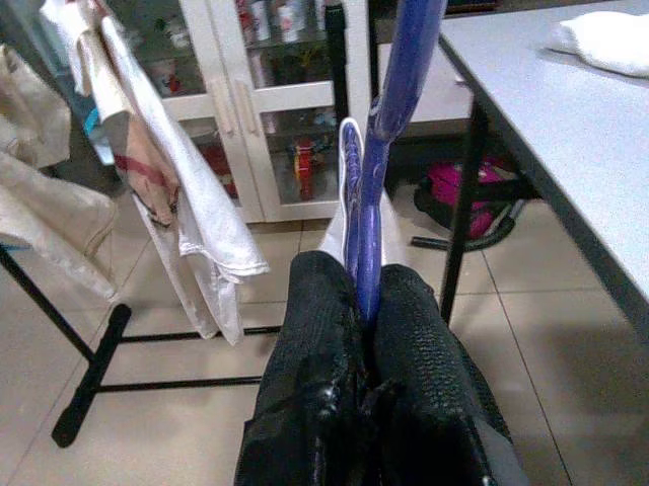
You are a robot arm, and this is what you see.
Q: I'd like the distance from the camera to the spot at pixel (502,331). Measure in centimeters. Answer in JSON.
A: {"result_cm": 100.2}
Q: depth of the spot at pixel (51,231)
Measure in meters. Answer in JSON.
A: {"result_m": 0.623}
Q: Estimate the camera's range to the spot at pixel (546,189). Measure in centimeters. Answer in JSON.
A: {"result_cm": 24.9}
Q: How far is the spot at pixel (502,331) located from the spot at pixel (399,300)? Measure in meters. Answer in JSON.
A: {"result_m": 1.047}
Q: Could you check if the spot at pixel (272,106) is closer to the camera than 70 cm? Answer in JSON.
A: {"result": false}
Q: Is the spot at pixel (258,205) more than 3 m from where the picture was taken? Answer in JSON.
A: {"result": false}
